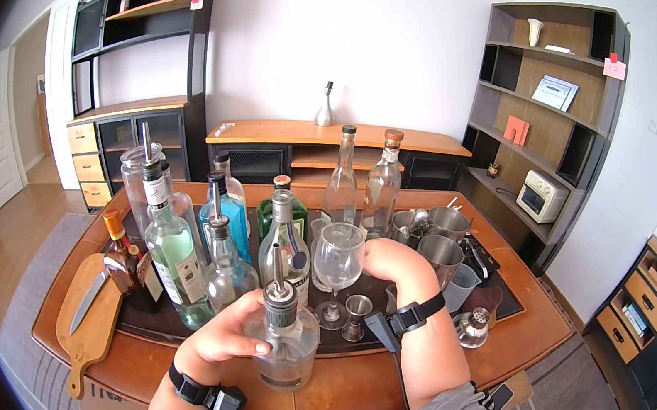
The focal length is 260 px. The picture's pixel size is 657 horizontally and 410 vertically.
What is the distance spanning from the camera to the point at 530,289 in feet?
1.68

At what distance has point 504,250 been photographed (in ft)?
2.13

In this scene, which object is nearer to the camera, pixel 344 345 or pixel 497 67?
pixel 344 345

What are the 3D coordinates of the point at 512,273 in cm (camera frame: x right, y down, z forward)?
(51.7, 20.3, 57.0)

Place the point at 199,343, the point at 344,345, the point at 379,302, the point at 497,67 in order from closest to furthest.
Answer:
the point at 199,343
the point at 344,345
the point at 379,302
the point at 497,67

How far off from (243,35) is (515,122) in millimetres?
2106

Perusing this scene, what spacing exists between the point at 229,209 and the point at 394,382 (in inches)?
16.69

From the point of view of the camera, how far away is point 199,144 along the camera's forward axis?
156.1 cm

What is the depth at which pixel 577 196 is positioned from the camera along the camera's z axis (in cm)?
97.8

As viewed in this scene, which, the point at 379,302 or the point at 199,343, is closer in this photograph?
the point at 199,343

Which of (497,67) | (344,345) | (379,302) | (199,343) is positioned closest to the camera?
(199,343)

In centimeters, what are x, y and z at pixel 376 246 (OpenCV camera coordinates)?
(7.4, 6.4, 38.3)

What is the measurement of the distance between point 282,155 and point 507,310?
4.458 ft

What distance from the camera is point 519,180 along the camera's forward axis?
168.7 centimetres

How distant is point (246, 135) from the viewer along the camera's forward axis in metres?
1.40

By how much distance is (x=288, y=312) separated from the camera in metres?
0.22

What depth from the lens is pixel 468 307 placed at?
470 mm

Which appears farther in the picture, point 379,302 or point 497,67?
point 497,67

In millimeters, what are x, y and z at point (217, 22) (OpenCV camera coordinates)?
(-823, -1264, 1325)

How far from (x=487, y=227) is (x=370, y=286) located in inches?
20.00

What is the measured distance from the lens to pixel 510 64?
4.680 ft

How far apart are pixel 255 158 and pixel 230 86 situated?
2.129ft

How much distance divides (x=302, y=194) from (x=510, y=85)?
1.97 m
